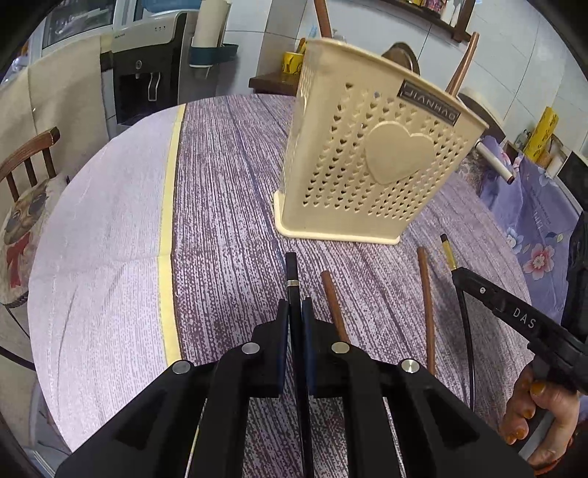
[INFO] the spot at pixel (192,290) range from camera (millimetres): 147
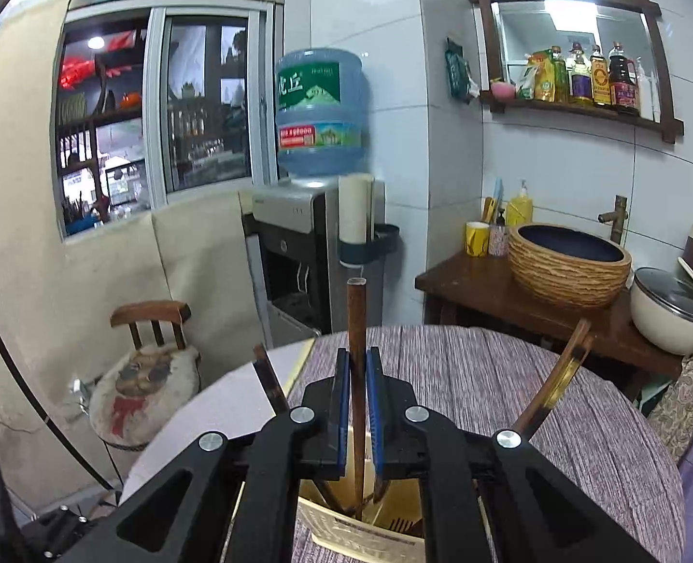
[INFO] the spot at pixel (189,266) range from camera (millimetres): 847
